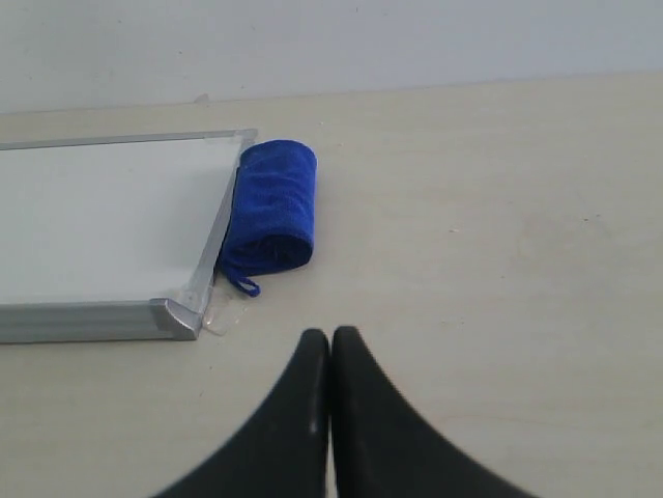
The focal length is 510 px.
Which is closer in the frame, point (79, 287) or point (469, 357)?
point (469, 357)

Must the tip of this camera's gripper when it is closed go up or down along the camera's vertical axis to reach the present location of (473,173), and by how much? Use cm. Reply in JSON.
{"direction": "up", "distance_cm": 8.3}

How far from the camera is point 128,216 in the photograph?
470mm

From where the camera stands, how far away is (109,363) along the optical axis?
341mm

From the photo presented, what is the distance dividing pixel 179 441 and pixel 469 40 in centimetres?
53.2

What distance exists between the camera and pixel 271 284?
38.6cm

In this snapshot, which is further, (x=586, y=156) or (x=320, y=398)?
(x=586, y=156)

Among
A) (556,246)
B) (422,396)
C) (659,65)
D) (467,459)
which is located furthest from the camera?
(659,65)

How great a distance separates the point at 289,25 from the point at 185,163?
0.212 metres

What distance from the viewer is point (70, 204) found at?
493 mm

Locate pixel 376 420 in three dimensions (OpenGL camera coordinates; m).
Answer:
(0.007, -0.029, -0.078)

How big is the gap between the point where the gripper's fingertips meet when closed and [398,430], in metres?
0.046

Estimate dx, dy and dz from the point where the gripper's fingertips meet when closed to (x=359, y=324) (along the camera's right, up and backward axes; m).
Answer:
(0.021, -0.033, -0.226)

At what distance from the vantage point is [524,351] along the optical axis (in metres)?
0.317

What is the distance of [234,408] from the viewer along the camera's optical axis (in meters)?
0.304

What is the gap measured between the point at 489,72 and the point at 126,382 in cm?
53.3

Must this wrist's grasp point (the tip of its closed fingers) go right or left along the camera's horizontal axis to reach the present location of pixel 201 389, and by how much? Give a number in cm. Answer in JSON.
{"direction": "left", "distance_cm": 7.9}

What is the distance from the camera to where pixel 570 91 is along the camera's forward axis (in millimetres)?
603

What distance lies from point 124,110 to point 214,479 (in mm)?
691

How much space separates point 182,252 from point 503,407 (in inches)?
10.52

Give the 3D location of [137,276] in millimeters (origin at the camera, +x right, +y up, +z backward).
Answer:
(-151, -37, -401)

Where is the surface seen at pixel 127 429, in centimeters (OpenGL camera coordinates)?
(-11.8, -11.7, -30.0)

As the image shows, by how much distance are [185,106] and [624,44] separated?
0.540 metres

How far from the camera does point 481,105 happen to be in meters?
0.596

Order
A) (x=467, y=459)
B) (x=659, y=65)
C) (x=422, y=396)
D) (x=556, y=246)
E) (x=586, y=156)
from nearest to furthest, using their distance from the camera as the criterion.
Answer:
(x=467, y=459) < (x=422, y=396) < (x=556, y=246) < (x=586, y=156) < (x=659, y=65)

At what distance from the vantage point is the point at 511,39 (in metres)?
0.609

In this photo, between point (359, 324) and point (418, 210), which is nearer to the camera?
point (359, 324)
